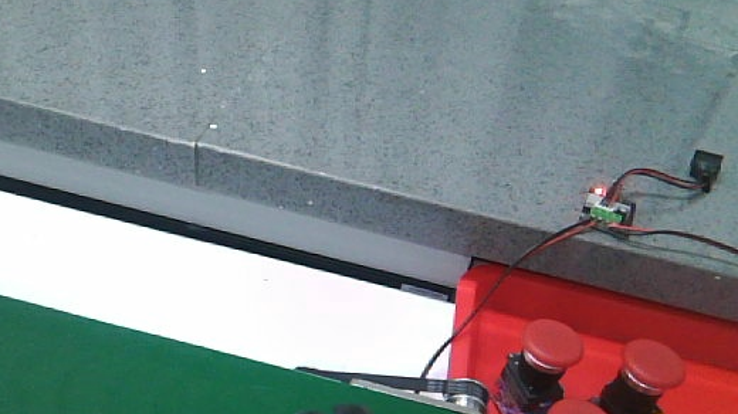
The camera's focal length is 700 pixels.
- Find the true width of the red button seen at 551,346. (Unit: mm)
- I'd estimate 36 millimetres.
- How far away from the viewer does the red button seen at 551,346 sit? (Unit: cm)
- Its depth is about 42.7 centimetres.
